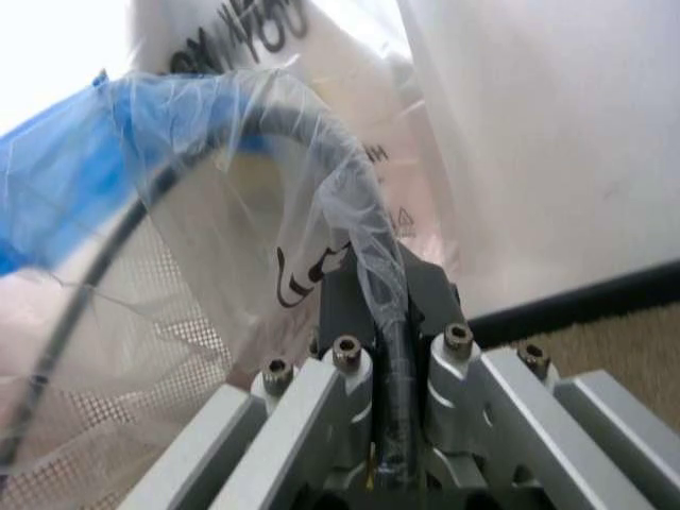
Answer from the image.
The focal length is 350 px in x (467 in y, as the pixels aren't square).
| farther one between pixel column 536, row 181 and pixel column 72, row 142 | pixel column 536, row 181 |
| deeper object, pixel column 523, row 267 vs pixel column 369, row 77 | pixel column 523, row 267 |
| pixel column 557, row 183/pixel column 524, row 23 closer to camera | pixel column 524, row 23 |
| pixel column 209, row 344 z-depth | 8 in |
